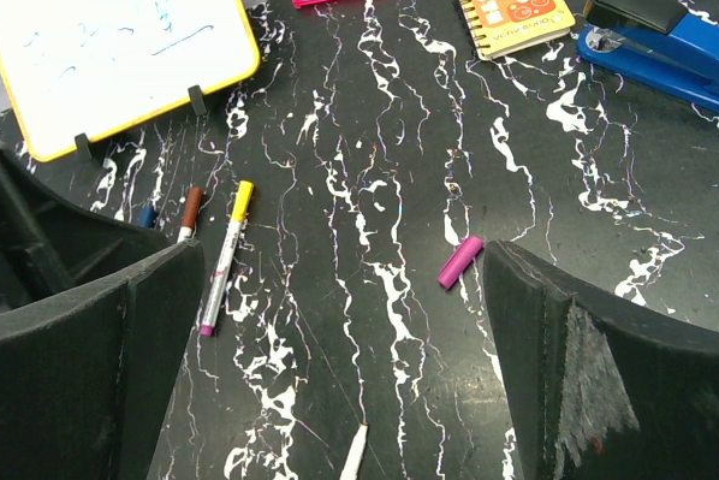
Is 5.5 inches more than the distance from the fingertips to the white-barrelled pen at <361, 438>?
No.
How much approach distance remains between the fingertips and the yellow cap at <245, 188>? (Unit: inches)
7.9 inches along the approach axis.
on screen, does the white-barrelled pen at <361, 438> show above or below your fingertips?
The white-barrelled pen at <361, 438> appears below the fingertips in the image.
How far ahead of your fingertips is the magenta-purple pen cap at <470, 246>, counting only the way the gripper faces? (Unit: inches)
Looks like 4.0 inches.
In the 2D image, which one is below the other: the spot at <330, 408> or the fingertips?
The spot at <330, 408> appears below the fingertips in the 2D image.
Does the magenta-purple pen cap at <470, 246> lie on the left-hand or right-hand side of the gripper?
right
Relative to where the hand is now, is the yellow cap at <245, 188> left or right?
That's left.
